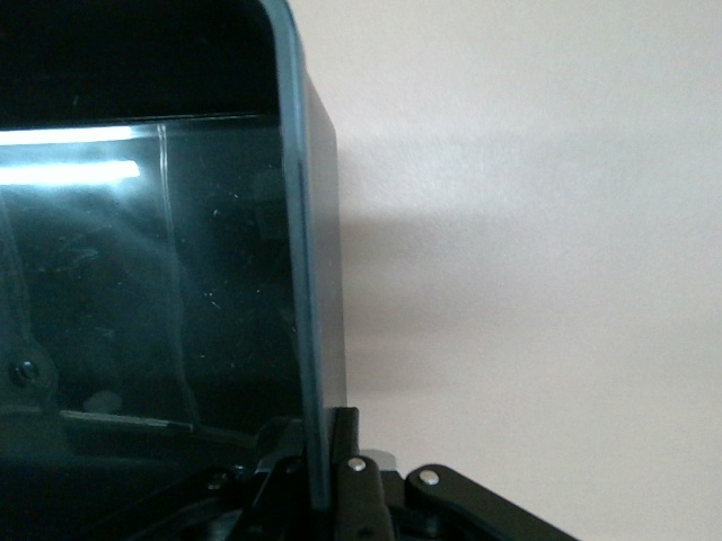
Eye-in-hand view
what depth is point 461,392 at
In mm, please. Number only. 280
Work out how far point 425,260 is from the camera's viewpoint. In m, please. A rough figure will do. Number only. 0.27
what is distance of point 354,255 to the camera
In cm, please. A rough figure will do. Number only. 27
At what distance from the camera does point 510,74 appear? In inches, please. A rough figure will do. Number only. 10
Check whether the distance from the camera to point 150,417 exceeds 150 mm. Yep.
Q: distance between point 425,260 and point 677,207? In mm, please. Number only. 153
